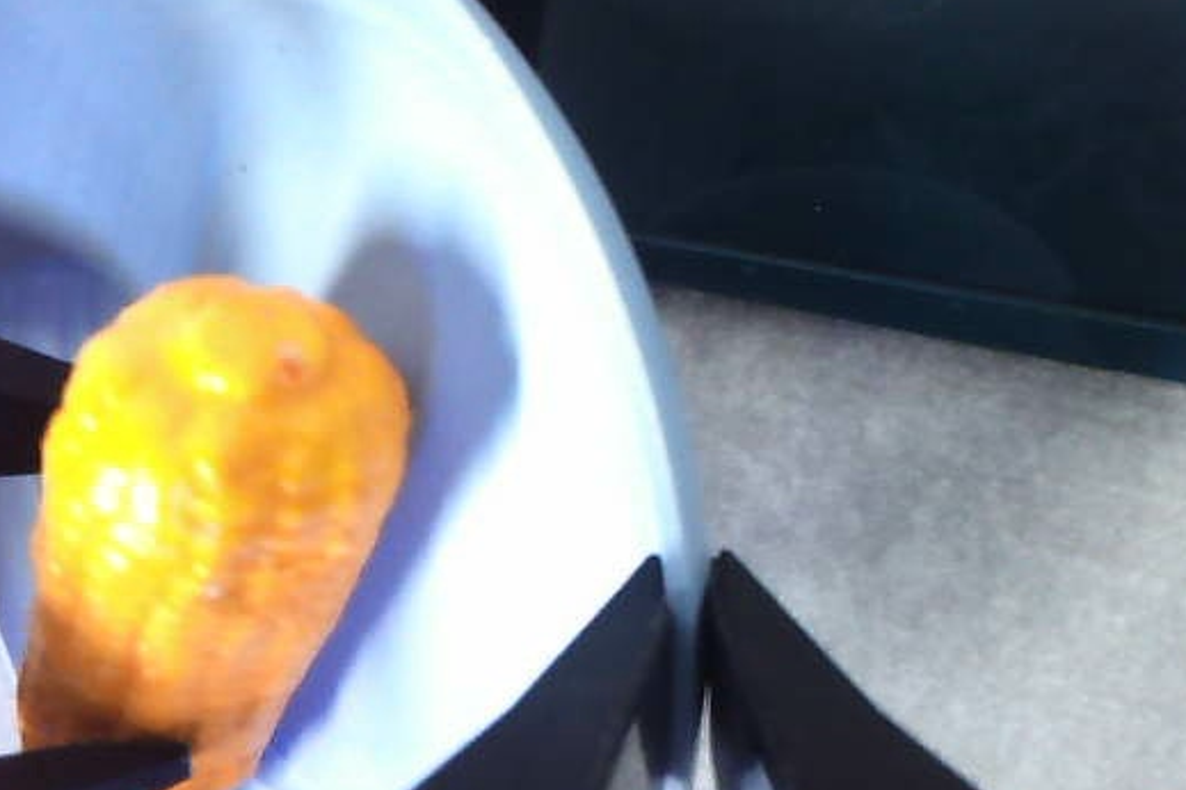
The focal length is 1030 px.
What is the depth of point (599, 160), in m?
0.261
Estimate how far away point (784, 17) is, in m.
0.235
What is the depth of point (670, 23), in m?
0.251
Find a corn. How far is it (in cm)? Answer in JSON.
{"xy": [202, 524], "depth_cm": 14.2}
